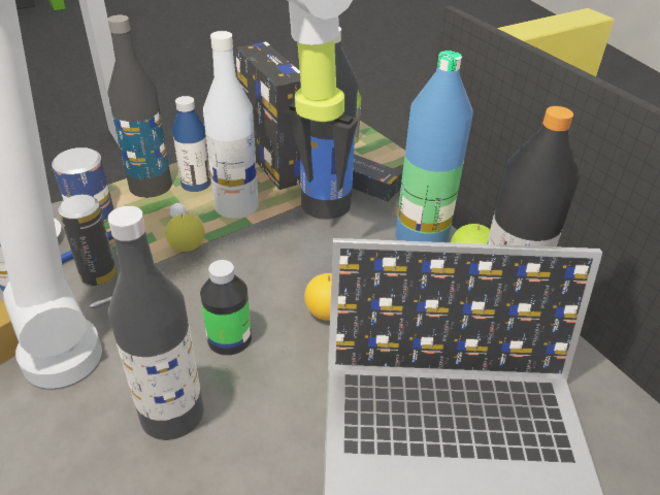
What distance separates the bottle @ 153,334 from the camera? 23.8 inches
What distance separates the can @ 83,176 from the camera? 37.7 inches
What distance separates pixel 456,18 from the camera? 49.2 inches
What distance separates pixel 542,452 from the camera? 27.8 inches
